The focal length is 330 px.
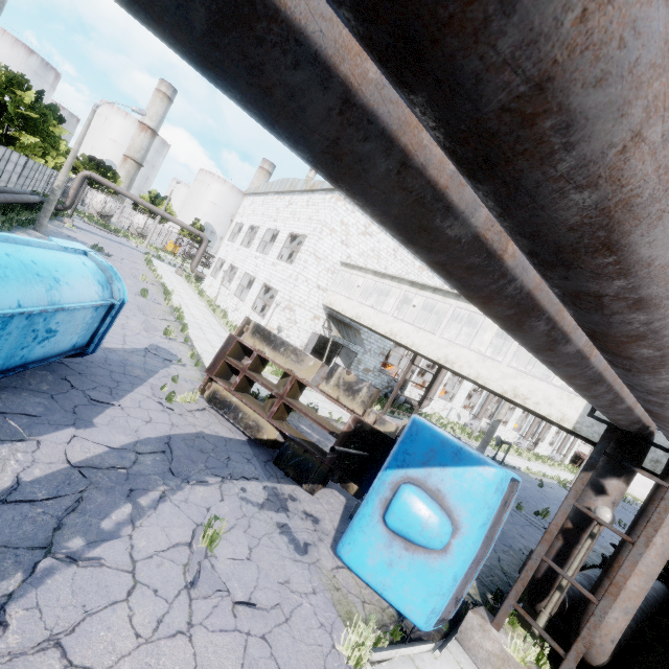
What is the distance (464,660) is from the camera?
581 cm

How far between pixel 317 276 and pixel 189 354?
10.3 m

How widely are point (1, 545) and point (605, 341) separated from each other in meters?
6.31

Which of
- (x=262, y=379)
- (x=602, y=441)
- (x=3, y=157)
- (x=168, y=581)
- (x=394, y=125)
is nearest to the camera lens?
(x=394, y=125)

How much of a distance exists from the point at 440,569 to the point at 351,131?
617 centimetres

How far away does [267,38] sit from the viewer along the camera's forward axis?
1103 mm

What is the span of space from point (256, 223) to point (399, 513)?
28.5 m

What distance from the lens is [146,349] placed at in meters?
11.8

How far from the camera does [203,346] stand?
15.8 metres

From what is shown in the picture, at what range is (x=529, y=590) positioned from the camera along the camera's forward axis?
6.65 m

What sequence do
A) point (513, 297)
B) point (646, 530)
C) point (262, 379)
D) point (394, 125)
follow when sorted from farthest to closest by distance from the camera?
point (262, 379) > point (646, 530) > point (513, 297) > point (394, 125)

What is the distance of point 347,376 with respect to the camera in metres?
8.91

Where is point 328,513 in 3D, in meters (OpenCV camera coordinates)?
(-0.14, 4.26, 7.94)

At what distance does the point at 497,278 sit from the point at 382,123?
127cm

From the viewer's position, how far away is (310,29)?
1.12 metres

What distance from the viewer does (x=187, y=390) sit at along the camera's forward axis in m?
10.4

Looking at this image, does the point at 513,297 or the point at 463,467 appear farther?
the point at 463,467

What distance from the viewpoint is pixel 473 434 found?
97.4ft

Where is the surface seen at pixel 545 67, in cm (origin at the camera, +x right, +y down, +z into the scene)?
(43, -55, 68)

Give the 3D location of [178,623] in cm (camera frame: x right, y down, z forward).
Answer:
(-191, 354, 410)

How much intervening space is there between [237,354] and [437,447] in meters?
6.77

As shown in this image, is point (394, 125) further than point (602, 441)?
No

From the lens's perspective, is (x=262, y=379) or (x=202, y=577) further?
(x=262, y=379)
